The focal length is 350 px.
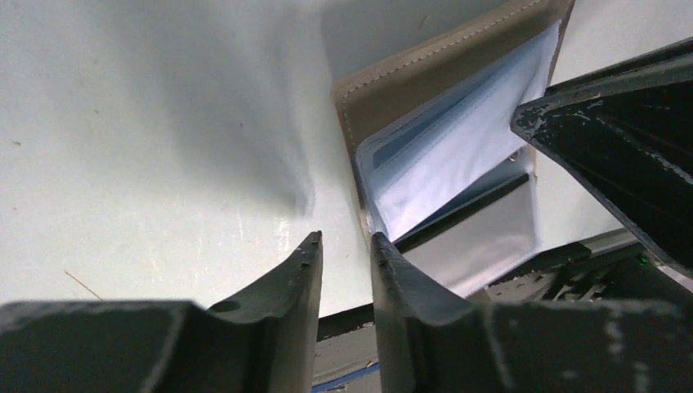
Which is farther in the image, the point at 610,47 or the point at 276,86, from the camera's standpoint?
the point at 610,47

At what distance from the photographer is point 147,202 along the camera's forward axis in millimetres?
119

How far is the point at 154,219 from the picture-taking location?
124mm

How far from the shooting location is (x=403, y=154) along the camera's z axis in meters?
0.14

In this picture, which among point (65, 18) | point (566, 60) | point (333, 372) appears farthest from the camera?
point (333, 372)

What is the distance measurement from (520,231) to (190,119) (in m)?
0.18

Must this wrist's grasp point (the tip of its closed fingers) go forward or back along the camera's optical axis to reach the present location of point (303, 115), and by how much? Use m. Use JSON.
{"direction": "back", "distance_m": 0.026}

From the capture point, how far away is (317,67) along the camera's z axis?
4.54 inches

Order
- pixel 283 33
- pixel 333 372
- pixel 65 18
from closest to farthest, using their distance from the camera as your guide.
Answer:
pixel 65 18
pixel 283 33
pixel 333 372

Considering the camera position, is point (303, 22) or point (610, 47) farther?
point (610, 47)

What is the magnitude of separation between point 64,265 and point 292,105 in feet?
0.32

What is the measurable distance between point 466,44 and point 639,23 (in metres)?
0.10

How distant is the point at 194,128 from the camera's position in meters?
0.11

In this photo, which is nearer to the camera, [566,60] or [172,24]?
[172,24]

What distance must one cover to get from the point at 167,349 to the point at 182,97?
9.0 cm

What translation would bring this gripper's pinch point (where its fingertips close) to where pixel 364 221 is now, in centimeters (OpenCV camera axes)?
(0.9, -0.7, 2.1)

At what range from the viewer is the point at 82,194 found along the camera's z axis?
109mm

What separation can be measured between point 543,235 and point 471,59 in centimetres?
17.9

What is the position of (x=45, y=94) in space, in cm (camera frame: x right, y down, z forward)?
(-7.9, -2.6, 9.0)

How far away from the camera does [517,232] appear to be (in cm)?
19.9

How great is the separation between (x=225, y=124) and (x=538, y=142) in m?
0.12

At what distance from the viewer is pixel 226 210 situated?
134mm

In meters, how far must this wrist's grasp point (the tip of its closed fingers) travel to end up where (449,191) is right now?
0.06

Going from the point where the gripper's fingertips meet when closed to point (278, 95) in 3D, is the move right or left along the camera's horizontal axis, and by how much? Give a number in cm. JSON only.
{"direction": "left", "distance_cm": 2.2}

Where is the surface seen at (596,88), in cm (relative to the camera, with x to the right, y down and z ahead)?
(8.2, -3.6, 11.5)

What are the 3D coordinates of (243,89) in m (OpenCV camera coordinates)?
(-0.033, -0.034, 0.110)

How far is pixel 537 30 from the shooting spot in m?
0.14
